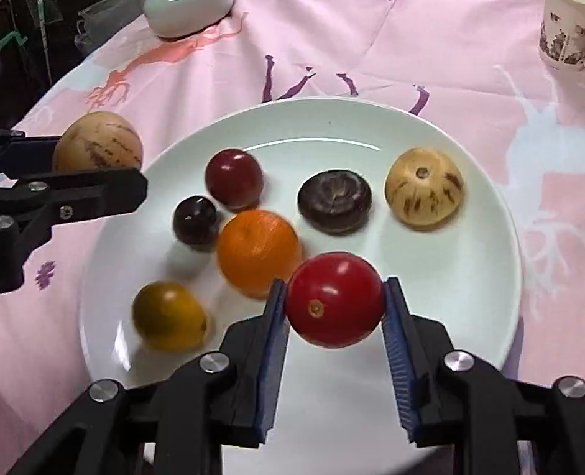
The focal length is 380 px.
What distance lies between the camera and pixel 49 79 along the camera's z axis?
4.781 ft

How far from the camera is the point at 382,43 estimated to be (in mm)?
358

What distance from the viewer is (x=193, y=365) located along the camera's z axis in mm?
77

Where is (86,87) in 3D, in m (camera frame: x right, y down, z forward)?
(-0.299, -0.201, 0.457)

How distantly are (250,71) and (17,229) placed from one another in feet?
1.093

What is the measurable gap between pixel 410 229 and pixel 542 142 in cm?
13.3

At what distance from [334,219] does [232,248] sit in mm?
61

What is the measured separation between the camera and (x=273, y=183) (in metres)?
0.264

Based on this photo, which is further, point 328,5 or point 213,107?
point 328,5

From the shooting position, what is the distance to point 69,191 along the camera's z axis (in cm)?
11.6

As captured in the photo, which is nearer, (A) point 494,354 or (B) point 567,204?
(A) point 494,354

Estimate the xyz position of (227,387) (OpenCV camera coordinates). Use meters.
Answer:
(-0.014, 0.031, 0.075)

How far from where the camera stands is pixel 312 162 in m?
0.263

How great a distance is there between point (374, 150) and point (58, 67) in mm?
1790

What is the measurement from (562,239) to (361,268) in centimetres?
16.4

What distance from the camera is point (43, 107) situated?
0.443 meters

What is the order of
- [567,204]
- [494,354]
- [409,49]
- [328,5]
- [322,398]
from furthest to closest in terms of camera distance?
[328,5]
[409,49]
[567,204]
[322,398]
[494,354]

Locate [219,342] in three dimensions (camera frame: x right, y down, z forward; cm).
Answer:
(-4.2, 6.0, 20.8)

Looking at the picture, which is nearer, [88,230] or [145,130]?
[88,230]

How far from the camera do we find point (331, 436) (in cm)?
16.5

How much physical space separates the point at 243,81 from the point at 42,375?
12.84 inches

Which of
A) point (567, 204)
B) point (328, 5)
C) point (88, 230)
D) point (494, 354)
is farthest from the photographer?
point (328, 5)

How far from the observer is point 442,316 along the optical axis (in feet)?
0.607
